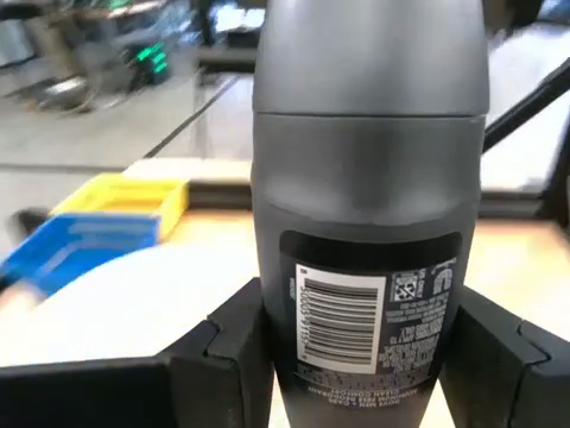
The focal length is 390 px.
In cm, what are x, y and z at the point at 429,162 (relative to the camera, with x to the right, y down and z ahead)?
(2.4, -0.9, 6.2)

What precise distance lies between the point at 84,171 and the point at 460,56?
10.112 feet

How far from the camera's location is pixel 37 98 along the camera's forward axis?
13.293 feet

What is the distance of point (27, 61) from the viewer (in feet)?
14.952

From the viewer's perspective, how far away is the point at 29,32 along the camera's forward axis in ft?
14.149

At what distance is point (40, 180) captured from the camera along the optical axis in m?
2.711

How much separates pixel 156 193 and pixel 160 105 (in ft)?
12.065

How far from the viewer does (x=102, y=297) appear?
16.7 cm

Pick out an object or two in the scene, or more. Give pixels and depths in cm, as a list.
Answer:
- grey bottle [369, 202]: 6.3 cm

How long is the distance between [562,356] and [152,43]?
16.901 ft

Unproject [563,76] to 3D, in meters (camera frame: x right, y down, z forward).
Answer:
(0.334, -0.165, 0.432)

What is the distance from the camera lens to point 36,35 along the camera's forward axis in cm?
411.3

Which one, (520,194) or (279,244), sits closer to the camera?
(279,244)

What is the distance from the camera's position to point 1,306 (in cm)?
48.3

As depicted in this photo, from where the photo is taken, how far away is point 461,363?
74 mm

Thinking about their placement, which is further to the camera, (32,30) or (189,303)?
(32,30)

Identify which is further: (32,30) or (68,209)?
(32,30)

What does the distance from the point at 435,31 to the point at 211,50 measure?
1094 mm
